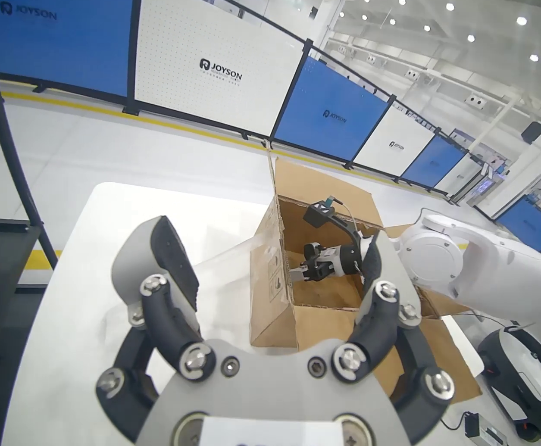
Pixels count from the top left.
Q: So how far away from us is the point at (x=486, y=341) in this picture? Tell me briefly.
A: Estimated at 4.4 ft.
Q: What depth does the camera see the point at (x=191, y=39) at? Tell me briefly.
A: About 5.7 ft from the camera.
Q: Measure how far the point at (x=429, y=151) and the point at (x=486, y=341) are from each other. Tell me briefly.
A: Approximately 11.2 ft.
